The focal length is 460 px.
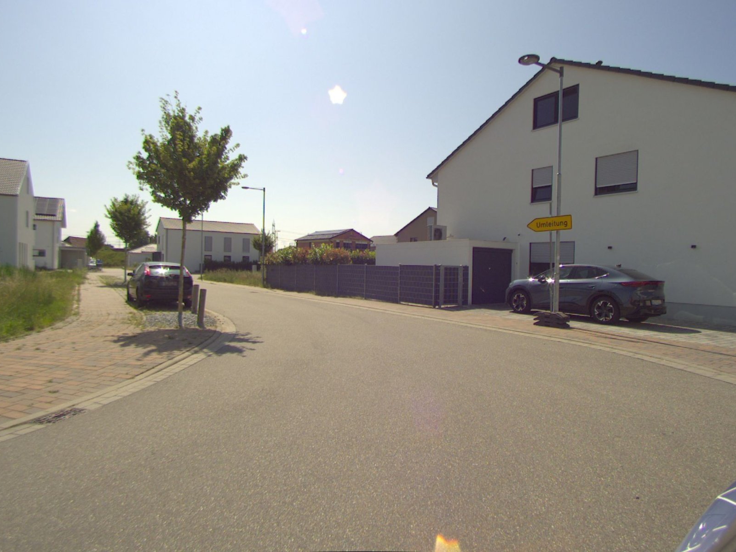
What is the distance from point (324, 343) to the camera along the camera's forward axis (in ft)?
29.5

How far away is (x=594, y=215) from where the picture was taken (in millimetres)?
16275

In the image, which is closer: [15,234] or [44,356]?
[44,356]

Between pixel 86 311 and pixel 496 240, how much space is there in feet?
46.5

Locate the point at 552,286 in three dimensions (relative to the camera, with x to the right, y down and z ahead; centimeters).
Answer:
(550, 29, 1367)

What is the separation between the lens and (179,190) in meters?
11.9

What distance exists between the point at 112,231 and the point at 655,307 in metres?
28.8

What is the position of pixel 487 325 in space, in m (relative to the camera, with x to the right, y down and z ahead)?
(3.06, 1.21, 11.67)

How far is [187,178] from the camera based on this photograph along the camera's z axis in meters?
11.4

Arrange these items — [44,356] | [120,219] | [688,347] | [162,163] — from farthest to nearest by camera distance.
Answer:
[120,219] > [162,163] > [688,347] > [44,356]

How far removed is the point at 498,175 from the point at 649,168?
6082mm

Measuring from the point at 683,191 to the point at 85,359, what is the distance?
16085 millimetres

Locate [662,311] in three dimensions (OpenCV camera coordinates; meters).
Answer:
(7.73, 0.89, 12.02)

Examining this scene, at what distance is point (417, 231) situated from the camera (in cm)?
6481

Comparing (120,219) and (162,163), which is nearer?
(162,163)

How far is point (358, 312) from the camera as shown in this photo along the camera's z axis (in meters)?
14.7

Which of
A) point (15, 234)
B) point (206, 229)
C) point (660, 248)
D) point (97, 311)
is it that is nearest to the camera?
point (97, 311)

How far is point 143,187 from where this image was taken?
12.1 meters

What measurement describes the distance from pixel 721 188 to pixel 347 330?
37.8 ft

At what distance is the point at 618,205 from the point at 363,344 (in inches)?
453

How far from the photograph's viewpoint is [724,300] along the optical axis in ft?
43.2

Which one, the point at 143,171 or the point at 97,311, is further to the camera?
the point at 97,311

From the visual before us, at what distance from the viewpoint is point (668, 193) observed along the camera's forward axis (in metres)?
14.3
